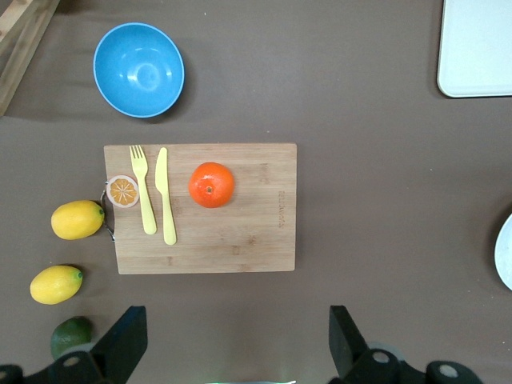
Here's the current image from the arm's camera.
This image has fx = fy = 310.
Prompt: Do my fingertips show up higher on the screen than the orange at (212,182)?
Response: No.

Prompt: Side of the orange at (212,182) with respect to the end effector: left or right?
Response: Left.

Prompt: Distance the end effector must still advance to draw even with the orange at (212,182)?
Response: Approx. 0.332 metres.

